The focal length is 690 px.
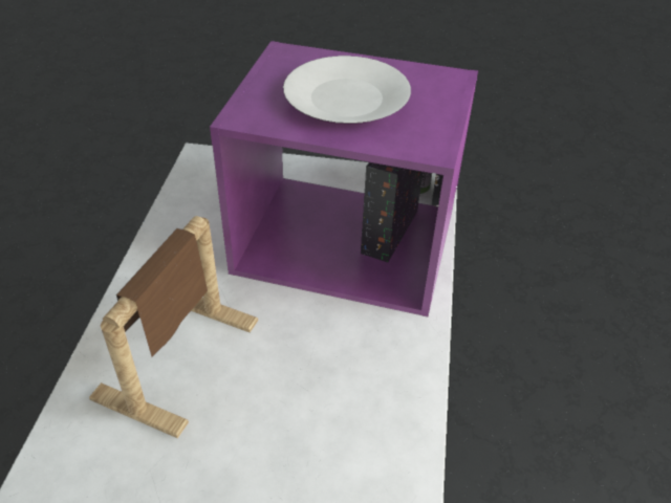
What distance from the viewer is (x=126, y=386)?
97.7 cm

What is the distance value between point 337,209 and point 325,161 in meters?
0.177

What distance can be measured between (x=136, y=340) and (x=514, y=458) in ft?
4.178

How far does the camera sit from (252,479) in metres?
0.974

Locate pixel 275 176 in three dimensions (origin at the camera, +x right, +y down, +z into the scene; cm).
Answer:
(-12.2, -15.1, 138.8)

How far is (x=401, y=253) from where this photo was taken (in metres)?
1.294

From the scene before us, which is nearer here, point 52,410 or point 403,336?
point 52,410

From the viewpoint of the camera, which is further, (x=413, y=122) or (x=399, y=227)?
(x=399, y=227)

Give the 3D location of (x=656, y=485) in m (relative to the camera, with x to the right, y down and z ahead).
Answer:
(0.896, 0.653, 1.940)

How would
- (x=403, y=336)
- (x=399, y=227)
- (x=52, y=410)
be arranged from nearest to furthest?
(x=52, y=410), (x=403, y=336), (x=399, y=227)

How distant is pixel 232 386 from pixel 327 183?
537 millimetres

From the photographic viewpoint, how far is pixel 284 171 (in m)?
1.488

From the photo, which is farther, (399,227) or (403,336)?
(399,227)

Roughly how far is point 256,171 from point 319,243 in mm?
181

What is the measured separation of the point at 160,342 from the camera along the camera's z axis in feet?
3.290

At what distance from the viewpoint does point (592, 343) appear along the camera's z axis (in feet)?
7.548

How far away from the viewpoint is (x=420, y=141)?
102.3 centimetres

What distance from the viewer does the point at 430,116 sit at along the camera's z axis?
107.2cm

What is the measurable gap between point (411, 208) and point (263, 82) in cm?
37.4

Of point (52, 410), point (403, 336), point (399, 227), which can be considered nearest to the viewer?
point (52, 410)

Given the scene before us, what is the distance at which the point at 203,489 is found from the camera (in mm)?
960

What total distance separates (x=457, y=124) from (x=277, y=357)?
470 millimetres

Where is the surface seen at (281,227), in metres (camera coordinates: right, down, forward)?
(-0.105, -0.046, 1.337)
